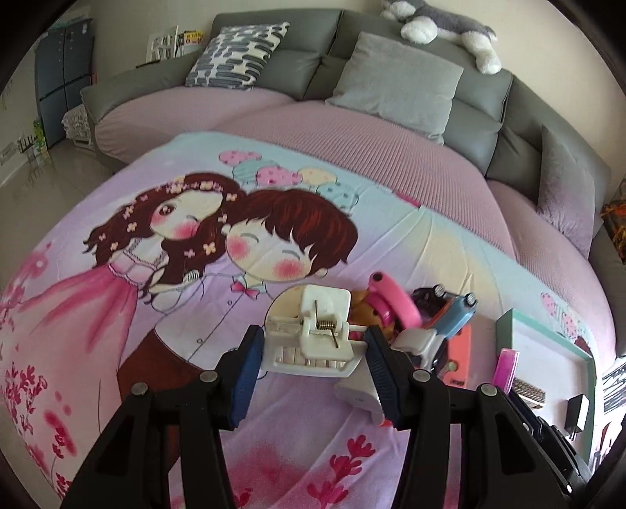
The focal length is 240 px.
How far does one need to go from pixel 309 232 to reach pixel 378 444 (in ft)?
0.710

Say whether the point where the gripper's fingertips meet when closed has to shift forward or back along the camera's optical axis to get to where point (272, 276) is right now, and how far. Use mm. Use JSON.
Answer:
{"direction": "forward", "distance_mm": 93}

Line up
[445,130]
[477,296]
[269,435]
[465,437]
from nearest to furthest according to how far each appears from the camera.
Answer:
1. [465,437]
2. [269,435]
3. [477,296]
4. [445,130]

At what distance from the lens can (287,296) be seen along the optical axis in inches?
8.47

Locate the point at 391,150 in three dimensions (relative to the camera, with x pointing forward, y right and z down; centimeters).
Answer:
(48.1, 18.1, -27.3)

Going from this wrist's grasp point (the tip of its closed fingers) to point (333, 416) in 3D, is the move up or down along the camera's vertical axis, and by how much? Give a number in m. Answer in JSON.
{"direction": "down", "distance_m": 0.075}

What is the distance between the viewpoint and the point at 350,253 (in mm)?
253

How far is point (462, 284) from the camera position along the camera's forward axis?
0.257 m

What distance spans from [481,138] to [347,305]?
971mm

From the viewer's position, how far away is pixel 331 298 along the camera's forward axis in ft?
0.361

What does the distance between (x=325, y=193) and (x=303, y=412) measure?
0.261 meters

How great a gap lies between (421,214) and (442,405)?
330 mm

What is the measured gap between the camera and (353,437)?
147 mm

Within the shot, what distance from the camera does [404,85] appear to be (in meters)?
0.564

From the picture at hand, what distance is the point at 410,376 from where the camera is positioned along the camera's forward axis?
0.074 metres

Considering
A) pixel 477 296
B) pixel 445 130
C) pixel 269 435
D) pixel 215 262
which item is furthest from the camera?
pixel 445 130

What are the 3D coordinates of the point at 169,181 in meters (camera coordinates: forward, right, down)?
(0.275, -0.198, -0.123)

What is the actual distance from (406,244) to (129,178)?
0.415 metres

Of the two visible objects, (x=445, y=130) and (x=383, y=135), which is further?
(x=445, y=130)

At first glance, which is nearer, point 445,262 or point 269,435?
point 269,435

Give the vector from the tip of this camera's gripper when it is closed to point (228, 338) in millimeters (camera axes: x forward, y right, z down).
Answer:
(51, -67, 20)

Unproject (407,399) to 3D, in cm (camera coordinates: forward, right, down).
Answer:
(6.7, 3.2, 4.3)

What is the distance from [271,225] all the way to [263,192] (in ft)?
0.201

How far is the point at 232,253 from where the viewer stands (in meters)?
0.230

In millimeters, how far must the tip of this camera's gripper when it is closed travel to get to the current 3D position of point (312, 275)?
104

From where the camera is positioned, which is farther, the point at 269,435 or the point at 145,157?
the point at 145,157

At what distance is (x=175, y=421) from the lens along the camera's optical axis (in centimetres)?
6.0
